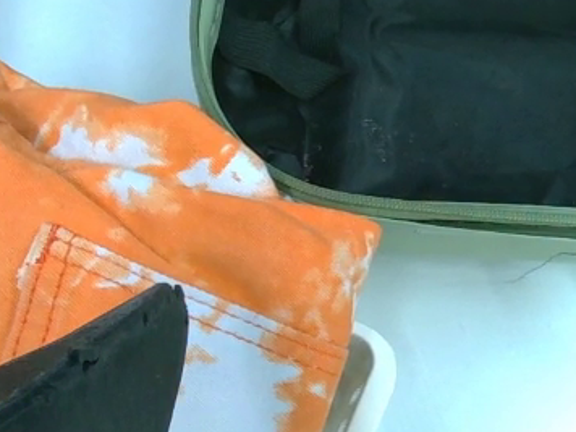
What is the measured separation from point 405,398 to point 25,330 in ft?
0.635

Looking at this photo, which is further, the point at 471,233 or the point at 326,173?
the point at 326,173

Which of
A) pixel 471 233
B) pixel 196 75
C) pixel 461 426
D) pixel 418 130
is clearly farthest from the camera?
pixel 418 130

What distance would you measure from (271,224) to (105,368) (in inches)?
4.23

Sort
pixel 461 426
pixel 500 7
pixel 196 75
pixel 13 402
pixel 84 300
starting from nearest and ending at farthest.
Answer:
pixel 13 402, pixel 84 300, pixel 196 75, pixel 461 426, pixel 500 7

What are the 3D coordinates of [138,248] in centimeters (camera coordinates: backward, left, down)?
(-21.2, 4.2, 0.9)

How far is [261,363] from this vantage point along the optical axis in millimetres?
211

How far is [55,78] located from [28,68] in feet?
0.057

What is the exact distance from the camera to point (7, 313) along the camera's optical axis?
0.216m

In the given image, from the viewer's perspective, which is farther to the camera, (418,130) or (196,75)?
(418,130)

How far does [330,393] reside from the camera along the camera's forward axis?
22.0 cm

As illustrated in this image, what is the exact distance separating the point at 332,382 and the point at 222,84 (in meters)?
0.143

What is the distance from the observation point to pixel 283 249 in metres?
0.213

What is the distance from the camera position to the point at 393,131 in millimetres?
366

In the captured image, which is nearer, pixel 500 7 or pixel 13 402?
pixel 13 402

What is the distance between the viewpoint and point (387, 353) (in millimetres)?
270

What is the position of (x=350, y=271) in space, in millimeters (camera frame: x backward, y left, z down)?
(-221, -20, 17)

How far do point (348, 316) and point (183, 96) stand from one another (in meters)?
0.223

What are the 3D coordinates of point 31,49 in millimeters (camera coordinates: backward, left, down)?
(-424, 145, -96)

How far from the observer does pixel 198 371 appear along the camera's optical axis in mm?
209

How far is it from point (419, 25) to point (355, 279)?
8.49 inches

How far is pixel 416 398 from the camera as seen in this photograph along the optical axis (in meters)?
0.342

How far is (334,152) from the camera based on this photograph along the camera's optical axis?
36.6cm
